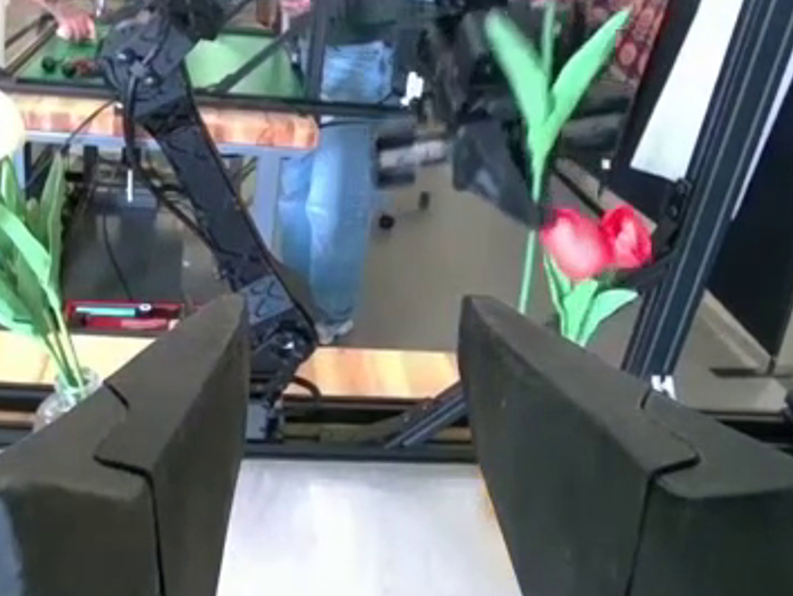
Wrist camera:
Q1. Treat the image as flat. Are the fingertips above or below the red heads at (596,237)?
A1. In the image, the fingertips are below the red heads at (596,237).

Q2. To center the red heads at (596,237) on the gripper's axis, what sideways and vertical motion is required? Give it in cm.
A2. It's 18.4cm to the right and 12.5cm down.

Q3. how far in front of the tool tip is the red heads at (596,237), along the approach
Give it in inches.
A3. About 13.5in, forward only.

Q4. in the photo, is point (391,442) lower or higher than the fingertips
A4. In the photo, point (391,442) appears lower than the fingertips.

